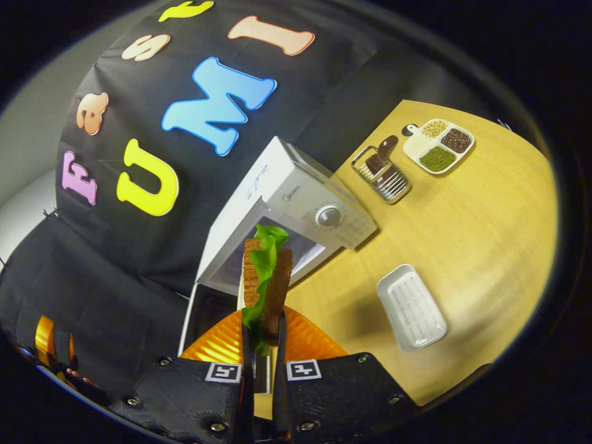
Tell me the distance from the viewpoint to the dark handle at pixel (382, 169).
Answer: approximately 0.371m
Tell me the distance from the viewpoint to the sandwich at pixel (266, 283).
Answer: approximately 0.110m
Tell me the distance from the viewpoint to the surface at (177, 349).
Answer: approximately 0.698m
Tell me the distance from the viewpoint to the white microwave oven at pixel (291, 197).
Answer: approximately 0.317m
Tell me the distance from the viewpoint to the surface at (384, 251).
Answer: approximately 0.373m
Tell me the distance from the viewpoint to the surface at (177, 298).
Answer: approximately 0.771m
